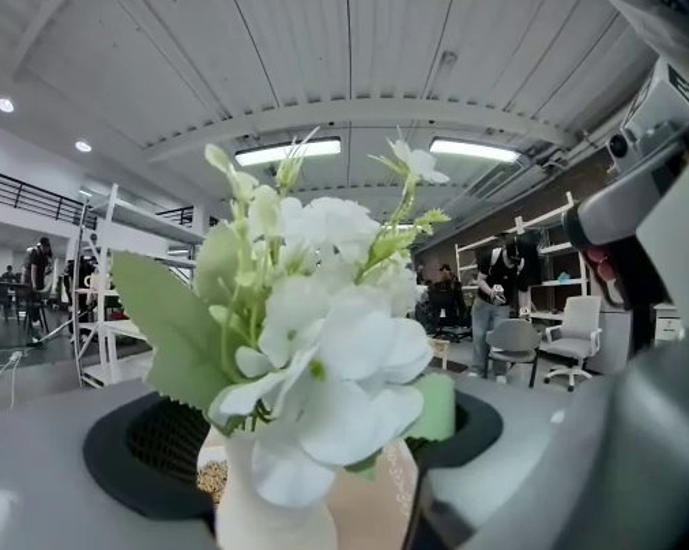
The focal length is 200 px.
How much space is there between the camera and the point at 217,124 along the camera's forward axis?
5.514ft

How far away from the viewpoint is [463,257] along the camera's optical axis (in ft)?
16.03

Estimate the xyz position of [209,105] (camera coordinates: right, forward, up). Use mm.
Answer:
(-1295, 1439, 1749)

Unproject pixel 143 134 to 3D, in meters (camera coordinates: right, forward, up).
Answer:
(-2.311, 1.444, 1.728)

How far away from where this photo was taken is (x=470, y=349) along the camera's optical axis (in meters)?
3.58

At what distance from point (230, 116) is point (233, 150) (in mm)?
609

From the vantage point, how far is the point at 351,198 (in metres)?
3.91

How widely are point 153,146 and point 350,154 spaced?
2.70m

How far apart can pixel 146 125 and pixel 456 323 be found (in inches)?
237.50

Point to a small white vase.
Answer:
[275, 530]

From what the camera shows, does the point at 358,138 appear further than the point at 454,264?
No

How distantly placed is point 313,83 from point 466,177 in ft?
10.20

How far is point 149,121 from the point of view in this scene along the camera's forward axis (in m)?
1.32

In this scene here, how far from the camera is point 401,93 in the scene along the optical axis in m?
1.68

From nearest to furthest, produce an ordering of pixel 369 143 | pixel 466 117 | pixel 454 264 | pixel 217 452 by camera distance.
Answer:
pixel 217 452 < pixel 466 117 < pixel 369 143 < pixel 454 264

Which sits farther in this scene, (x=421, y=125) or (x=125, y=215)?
(x=421, y=125)

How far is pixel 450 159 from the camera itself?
2.87 meters

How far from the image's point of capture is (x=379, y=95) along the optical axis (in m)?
1.70
